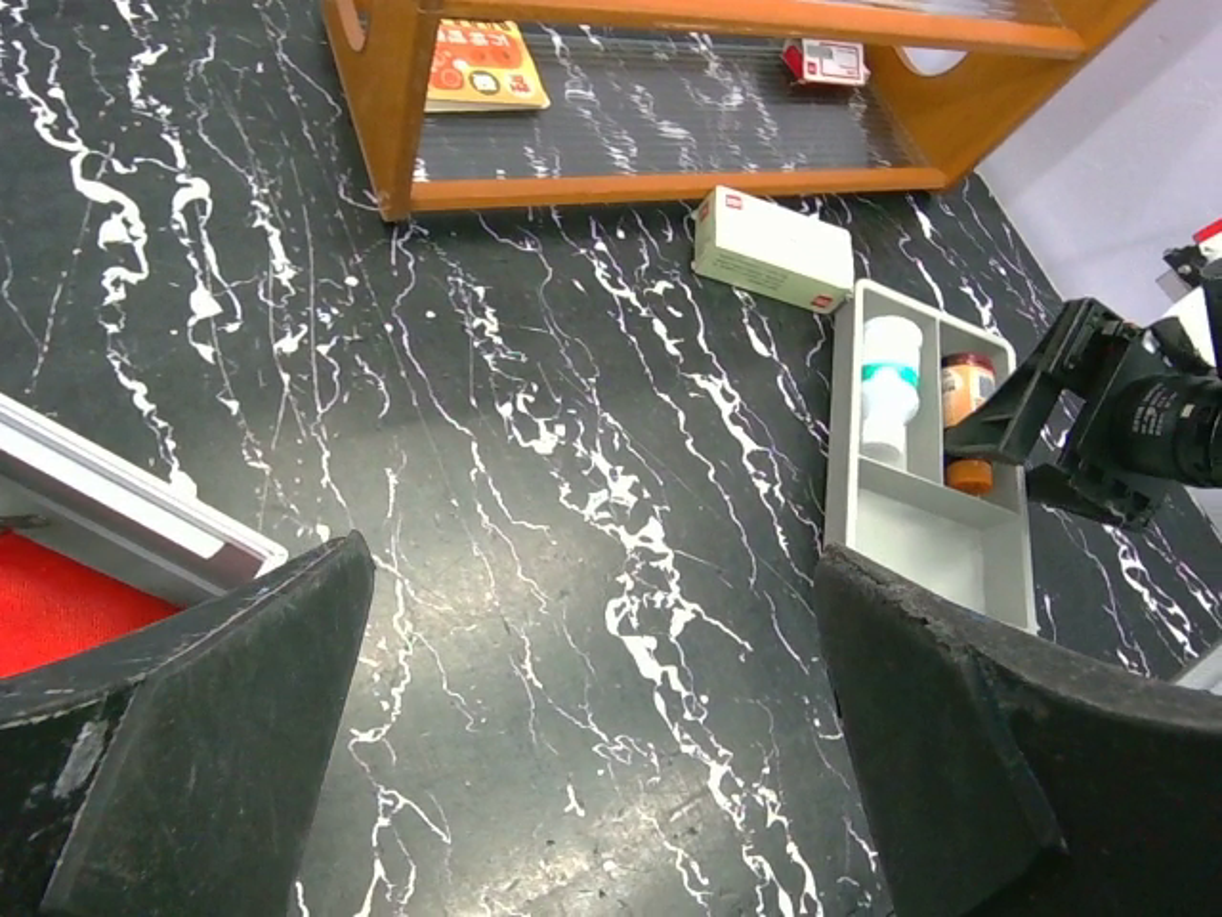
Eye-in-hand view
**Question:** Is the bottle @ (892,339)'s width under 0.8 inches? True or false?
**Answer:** false

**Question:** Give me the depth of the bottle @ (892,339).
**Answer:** 51.0 centimeters

